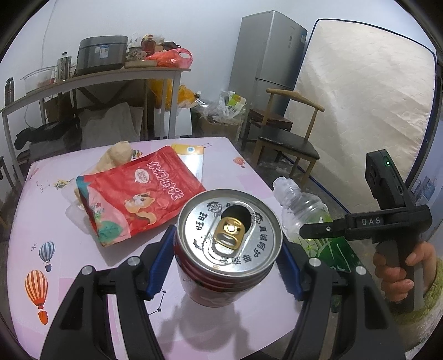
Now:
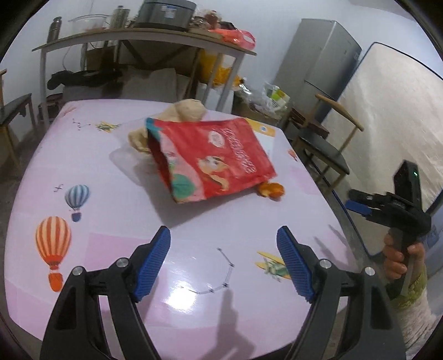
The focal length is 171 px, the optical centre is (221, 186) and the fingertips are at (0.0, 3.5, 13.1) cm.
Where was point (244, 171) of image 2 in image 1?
[172, 199]
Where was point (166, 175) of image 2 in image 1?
[94, 225]
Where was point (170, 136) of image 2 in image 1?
[97, 187]
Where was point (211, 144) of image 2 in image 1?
[137, 183]
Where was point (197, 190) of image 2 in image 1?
[124, 230]
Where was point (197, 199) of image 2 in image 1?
[123, 239]
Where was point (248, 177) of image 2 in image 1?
[176, 204]
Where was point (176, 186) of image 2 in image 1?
[103, 232]
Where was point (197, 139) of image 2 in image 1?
[124, 182]
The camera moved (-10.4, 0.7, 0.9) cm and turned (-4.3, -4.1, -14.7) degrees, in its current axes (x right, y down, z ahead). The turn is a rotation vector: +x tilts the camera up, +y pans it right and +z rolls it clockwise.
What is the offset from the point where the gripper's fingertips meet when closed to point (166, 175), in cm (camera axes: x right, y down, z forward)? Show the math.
Match in image 1: (94, 225)
Lens distortion: too large to triangulate
Depth by eye ≈ 19.0 cm
Right of the camera ≈ -6.4 cm
Down from the camera ≈ -1.3 cm
Offset = (right, down, depth) - fingertips = (-6.4, -1.3, 19.0) - (0.0, 3.5, 13.1) = (-6.4, -4.8, 5.9) cm
Would the fingertips close on that exact spot? no
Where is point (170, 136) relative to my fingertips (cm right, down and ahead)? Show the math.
Match in image 1: (97, 187)
Lens distortion: too large to triangulate
Depth by eye ≈ 23.0 cm
Right of the camera ≈ -7.4 cm
Down from the camera ≈ -7.3 cm
Offset = (right, down, depth) - fingertips = (-7.4, -7.3, 23.0) - (0.0, 3.5, 13.1) = (-7.4, -10.8, 9.9) cm
Would the fingertips close on that exact spot? no
